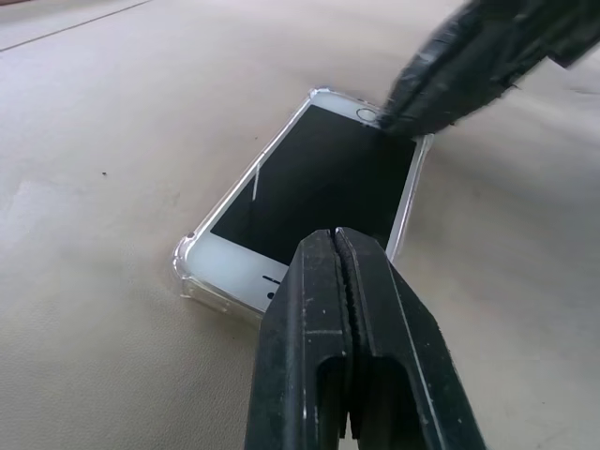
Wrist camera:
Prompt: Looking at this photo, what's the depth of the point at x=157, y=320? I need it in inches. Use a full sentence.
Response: Measured from the camera, the point at x=157, y=320 is 3.8 inches away.

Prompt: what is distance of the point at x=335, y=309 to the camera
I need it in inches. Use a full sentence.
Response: The distance from the camera to the point at x=335, y=309 is 2.4 inches.

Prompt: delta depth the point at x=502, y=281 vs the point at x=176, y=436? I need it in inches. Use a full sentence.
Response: The camera's distance to the point at x=502, y=281 is greater than its distance to the point at x=176, y=436 by 1.8 inches.

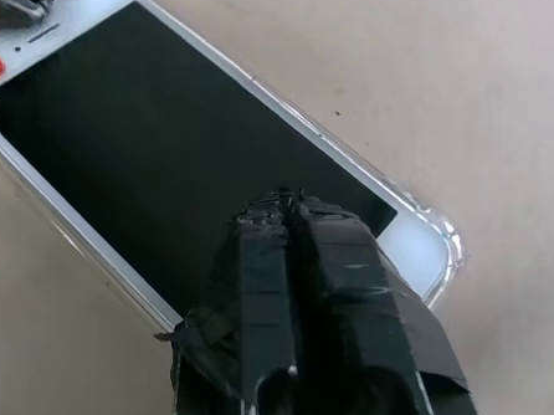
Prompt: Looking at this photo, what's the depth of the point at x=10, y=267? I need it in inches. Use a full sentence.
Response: Measured from the camera, the point at x=10, y=267 is 4.2 inches away.

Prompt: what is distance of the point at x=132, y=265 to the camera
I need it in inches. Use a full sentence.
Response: The distance from the camera to the point at x=132, y=265 is 3.9 inches.

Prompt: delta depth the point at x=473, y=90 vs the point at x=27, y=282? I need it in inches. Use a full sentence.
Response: The camera's distance to the point at x=473, y=90 is greater than its distance to the point at x=27, y=282 by 1.4 inches.

